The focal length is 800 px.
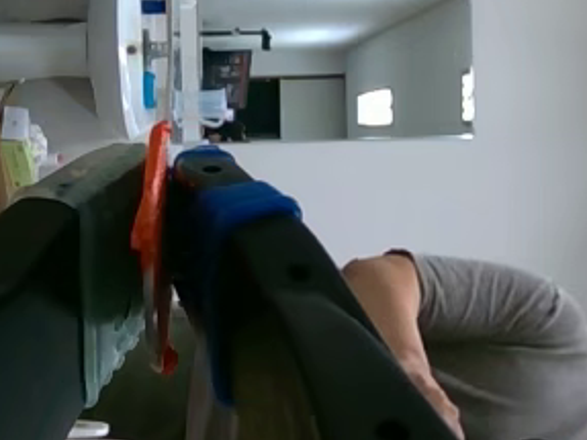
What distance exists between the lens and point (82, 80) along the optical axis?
2.295m

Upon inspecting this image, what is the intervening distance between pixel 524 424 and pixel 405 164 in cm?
155.1

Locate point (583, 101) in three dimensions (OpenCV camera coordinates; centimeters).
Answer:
(91.1, -37.7, 255.5)

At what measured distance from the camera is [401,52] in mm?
2644

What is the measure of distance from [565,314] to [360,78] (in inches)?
67.52

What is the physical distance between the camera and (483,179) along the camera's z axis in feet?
8.411

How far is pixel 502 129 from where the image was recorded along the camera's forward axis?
2.549 m

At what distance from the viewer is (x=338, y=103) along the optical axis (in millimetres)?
2659

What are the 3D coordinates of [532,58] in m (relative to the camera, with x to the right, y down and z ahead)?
(0.748, -0.510, 2.528)

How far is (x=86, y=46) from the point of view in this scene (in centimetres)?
216.1

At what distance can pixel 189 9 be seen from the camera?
8.041 ft

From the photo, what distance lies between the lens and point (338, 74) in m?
2.654

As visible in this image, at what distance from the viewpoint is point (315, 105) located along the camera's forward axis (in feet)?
8.688

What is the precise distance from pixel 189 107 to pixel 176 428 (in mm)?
1497

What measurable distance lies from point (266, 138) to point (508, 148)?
0.762 meters

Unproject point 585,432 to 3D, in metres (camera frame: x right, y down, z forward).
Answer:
(0.376, 0.273, 1.085)
